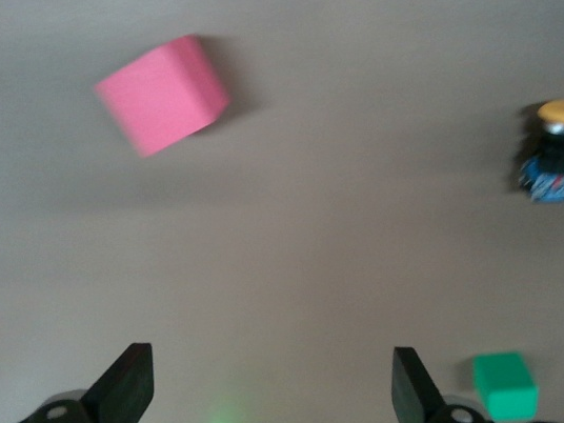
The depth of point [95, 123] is 0.360 metres.
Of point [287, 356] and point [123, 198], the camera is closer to point [123, 198].
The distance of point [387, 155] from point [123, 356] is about 0.275 metres.
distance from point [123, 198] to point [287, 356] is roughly 0.258 metres
